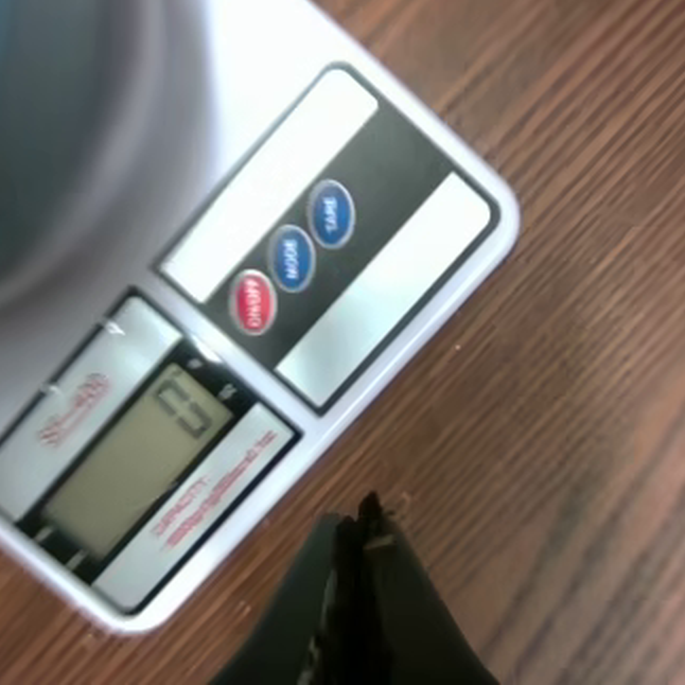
**I need the width of the display @ (x=157, y=437). [millimetres] A rough figure will do.**
21 mm.

**please estimate depth for the white scale @ (x=115, y=416)
[millimetres] A rough figure will do.**
170 mm.

**Distance of the display @ (x=157, y=437) relative to the white scale @ (x=115, y=416), in millimetres? A rough figure will do.**
12 mm.

**What's the distance from my viewpoint to the display @ (x=157, y=437), in millimetres? A rough figure will do.**
171 mm.

